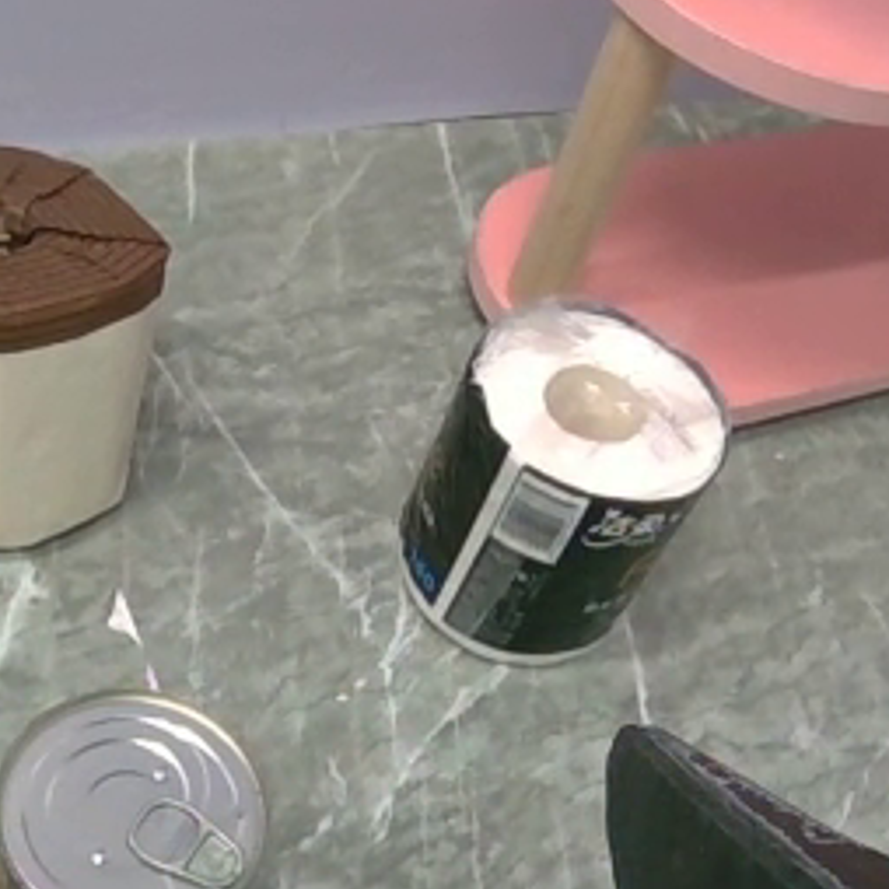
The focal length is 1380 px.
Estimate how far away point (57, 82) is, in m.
0.677
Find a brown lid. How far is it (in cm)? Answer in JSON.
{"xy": [15, 239], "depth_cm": 48.2}
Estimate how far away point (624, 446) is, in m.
0.491
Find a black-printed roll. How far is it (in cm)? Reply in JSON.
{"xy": [582, 439], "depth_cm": 49.1}
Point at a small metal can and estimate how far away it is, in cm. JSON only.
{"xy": [131, 817], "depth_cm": 36.8}
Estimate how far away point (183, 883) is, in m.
0.360
